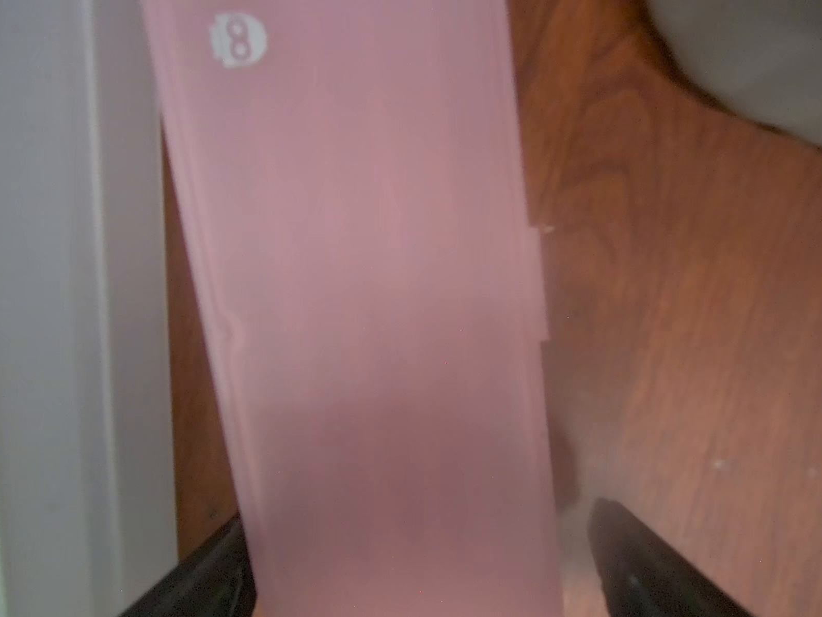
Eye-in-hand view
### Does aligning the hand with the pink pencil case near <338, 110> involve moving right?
No

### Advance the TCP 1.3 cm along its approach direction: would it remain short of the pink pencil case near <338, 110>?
Yes

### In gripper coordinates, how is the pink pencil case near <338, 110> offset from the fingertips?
2.1 cm to the left; 9.2 cm up; 2.5 cm forward

